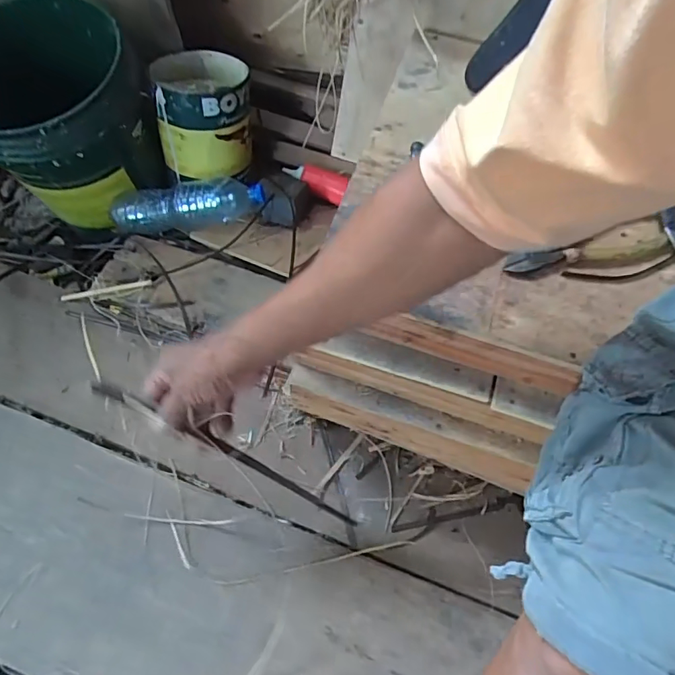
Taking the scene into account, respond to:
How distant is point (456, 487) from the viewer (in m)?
0.684

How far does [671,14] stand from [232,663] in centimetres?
66.3

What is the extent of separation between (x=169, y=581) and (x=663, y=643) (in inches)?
20.33

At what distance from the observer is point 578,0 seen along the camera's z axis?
190 mm

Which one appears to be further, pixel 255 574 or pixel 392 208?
pixel 255 574

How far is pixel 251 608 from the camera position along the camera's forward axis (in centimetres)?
58.8

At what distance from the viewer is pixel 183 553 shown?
24.13 inches

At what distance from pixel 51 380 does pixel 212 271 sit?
11.59 inches

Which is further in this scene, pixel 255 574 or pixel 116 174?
pixel 116 174

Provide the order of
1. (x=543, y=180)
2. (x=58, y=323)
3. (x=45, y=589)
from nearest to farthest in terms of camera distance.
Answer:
(x=543, y=180) → (x=45, y=589) → (x=58, y=323)

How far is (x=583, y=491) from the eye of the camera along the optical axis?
35.0cm

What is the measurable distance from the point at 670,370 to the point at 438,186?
0.203m

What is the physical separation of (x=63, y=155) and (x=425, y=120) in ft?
1.826

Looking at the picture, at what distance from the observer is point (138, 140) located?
85.2 centimetres

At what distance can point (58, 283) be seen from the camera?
3.144 ft

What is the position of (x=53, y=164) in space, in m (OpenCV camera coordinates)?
(-0.442, -0.269, 0.768)

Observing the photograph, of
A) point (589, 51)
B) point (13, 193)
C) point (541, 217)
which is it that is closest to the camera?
point (589, 51)

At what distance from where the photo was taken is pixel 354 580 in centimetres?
61.4

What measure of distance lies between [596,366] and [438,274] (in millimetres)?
161

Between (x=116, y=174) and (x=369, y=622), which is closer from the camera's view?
(x=369, y=622)

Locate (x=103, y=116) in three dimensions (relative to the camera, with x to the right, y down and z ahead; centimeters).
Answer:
(-36.1, -34.1, 76.3)

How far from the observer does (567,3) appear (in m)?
0.192

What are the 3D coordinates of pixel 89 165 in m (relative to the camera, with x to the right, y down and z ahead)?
(-0.402, -0.279, 0.802)
